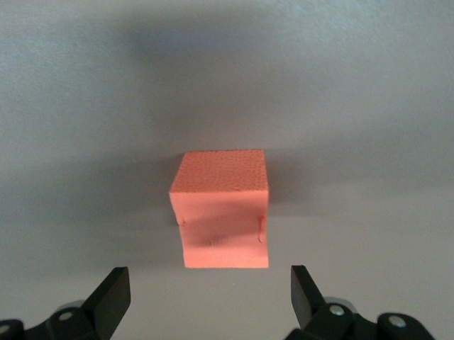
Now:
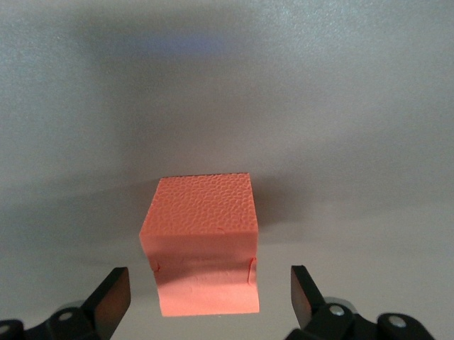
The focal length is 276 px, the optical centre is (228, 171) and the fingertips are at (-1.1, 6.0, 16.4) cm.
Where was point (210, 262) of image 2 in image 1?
[227, 219]
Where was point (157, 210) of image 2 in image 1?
[184, 176]
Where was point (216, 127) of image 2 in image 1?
[234, 108]
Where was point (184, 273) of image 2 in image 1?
[205, 228]
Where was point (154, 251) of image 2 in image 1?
[180, 207]
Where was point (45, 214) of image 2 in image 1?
[86, 182]
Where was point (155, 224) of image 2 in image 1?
[182, 185]
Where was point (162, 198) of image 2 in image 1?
[187, 167]
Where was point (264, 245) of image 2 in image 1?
[275, 217]
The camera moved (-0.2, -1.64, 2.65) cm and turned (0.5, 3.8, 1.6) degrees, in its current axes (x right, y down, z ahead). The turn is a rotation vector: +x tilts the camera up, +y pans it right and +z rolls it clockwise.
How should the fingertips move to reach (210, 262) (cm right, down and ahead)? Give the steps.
In image 1: (227, 219)
Lens distortion: small
Without the rotation = (227, 219) rotated by (-0.5, -3.8, -1.6) degrees = (210, 222)
Shift in y = 222 − 262 = -40 px
Pixels from centre = 222 − 171 = 51 px
Depth = (focal length × move down − pixels from centre × move ahead) / shift = (276 × (-1.64) − 51 × 2.65) / (-40) = (-452.64 − 135.15) / (-40) = -587.79 / (-40) = 14.7 cm
Right of the camera = (x − centre x) × depth / focal length = (210 − 228) × 14.7 / 276 = -1.0 cm
Down from the camera = (y − centre y) × depth / focal length = (262 − 171) × 14.7 / 276 = 4.8 cm
From the fingertips = (right, down, depth) − fingertips = (-1.0, 4.8, 14.7) − (-1.1, 6.0, 16.4) = (0.1, -1.2, -1.7) cm
Would closing now pinch that exact spot? maybe
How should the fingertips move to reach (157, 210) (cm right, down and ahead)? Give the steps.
In image 1: (184, 176)
Lens distortion: small
Without the rotation = (184, 176) rotated by (-0.5, -3.8, -1.6) degrees = (165, 180)
Shift in y = 180 − 210 = -30 px
Pixels from centre = 180 − 171 = 9 px
Depth = (focal length × move down − pixels from centre × move ahead) / shift = (276 × (-1.64) − 9 × 2.65) / (-30) = (-452.64 − 23.85) / (-30) = -476.49 / (-30) = 15.9 cm
Right of the camera = (x − centre x) × depth / focal length = (157 − 228) × 15.9 / 276 = -4.1 cm
Down from the camera = (y − centre y) × depth / focal length = (210 − 171) × 15.9 / 276 = 2.2 cm
From the fingertips = (right, down, depth) − fingertips = (-4.1, 2.2, 15.9) − (-1.1, 6.0, 16.4) = (-3.0, -3.8, -0.5) cm
Would closing now pinch that exact spot? no
